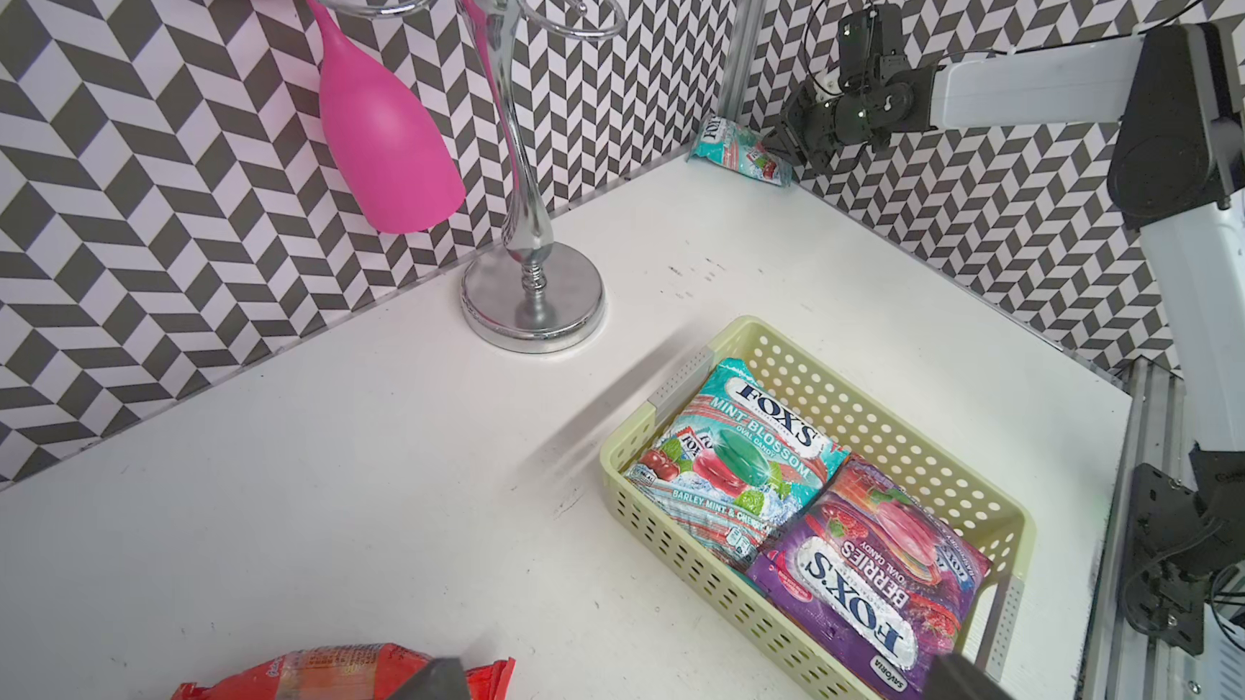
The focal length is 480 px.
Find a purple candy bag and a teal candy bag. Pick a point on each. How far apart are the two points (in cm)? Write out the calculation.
Purple candy bag: pixel (868, 570), depth ≈ 34.2 cm
Teal candy bag: pixel (729, 144), depth ≈ 71.2 cm
Difference across the image ≈ 46.1 cm
Depth difference = 71.2 - 34.2 = 37.0 cm
Straight-line distance = √(difference across the image² + depth difference²) = √(46.1² + 37.0²) = 59.1 cm
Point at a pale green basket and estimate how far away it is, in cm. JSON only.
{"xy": [835, 406], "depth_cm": 44.3}
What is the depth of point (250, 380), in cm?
42.2
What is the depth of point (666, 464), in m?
0.369
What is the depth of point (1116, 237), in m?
0.608
